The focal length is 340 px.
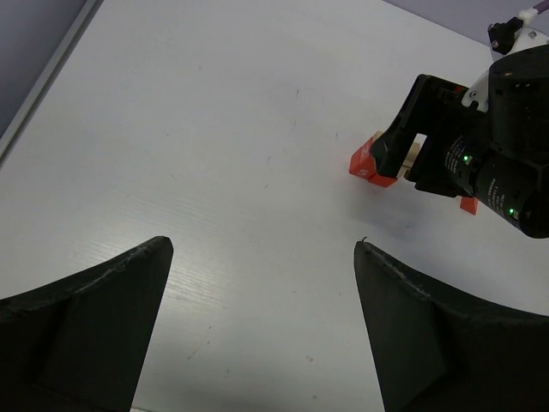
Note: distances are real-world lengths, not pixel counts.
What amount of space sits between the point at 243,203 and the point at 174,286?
126 mm

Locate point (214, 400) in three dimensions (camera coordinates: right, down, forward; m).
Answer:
(-0.062, 0.199, 0.348)

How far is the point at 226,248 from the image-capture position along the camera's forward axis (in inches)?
15.71

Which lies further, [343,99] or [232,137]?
[343,99]

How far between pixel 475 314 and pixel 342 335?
1.175 feet

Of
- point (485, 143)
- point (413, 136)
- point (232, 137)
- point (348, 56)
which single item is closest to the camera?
point (485, 143)

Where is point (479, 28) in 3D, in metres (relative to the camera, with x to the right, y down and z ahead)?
(0.381, -0.335, 0.620)

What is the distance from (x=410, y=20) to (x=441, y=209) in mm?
360

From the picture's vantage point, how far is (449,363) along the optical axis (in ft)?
0.22

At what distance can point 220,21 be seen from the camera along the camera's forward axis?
0.50 meters

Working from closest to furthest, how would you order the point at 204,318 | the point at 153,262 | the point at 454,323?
the point at 454,323 < the point at 153,262 < the point at 204,318

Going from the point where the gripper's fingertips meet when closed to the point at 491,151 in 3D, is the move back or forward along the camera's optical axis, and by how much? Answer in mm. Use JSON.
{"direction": "forward", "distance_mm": 100}

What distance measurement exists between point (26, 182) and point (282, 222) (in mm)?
294

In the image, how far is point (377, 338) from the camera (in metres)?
0.12

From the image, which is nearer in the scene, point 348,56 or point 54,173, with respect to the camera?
point 54,173

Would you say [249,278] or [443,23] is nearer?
[249,278]

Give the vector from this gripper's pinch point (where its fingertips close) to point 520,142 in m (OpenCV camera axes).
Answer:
(0.157, -0.058, 0.056)

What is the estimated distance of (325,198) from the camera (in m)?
0.45

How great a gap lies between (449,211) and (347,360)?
0.861 feet

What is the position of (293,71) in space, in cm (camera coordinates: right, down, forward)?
(2.9, -20.6, 50.3)

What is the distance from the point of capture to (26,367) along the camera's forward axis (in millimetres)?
65

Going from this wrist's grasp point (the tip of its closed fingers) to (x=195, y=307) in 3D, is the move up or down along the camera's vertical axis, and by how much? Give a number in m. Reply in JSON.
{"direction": "down", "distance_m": 0.092}

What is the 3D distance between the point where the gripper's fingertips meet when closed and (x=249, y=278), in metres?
0.25

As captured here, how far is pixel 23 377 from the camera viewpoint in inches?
2.59

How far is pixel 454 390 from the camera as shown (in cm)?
6.9

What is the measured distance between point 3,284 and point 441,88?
0.46m

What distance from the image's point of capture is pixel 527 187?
21.6cm
